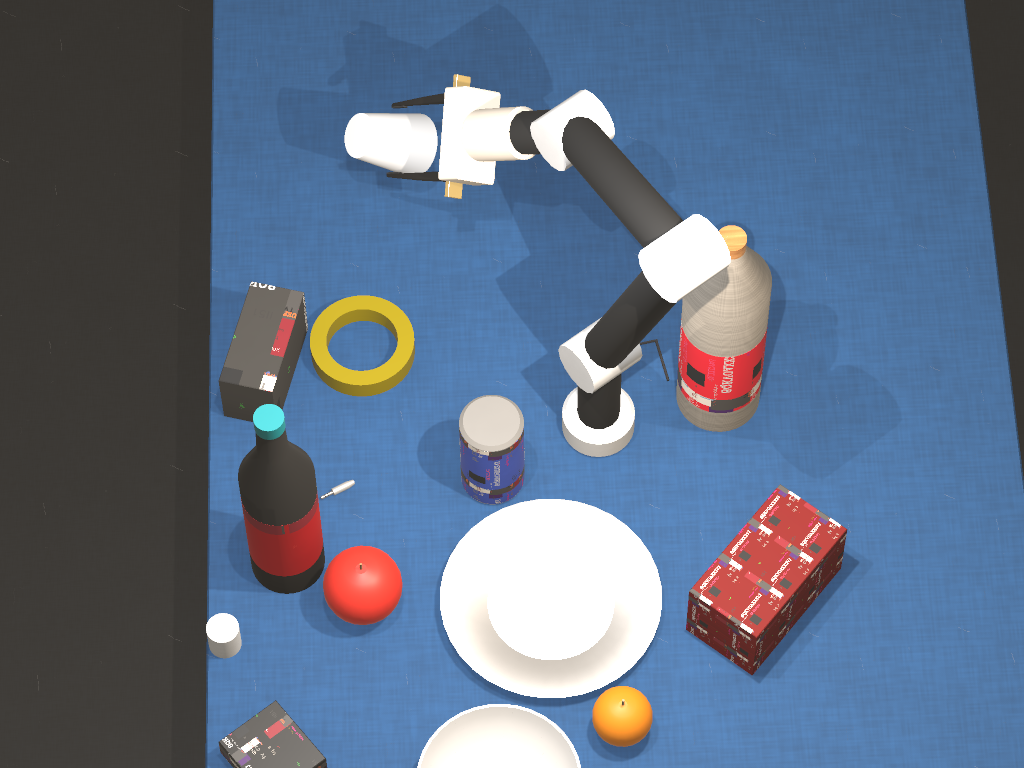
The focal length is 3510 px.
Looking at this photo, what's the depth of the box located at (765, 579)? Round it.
About 3.5m.
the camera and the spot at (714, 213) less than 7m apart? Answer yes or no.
Yes
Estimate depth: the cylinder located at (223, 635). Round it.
Approximately 3.5m.
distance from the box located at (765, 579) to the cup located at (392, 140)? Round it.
approx 0.6m
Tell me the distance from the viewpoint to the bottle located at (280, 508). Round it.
I'd estimate 3.4m.
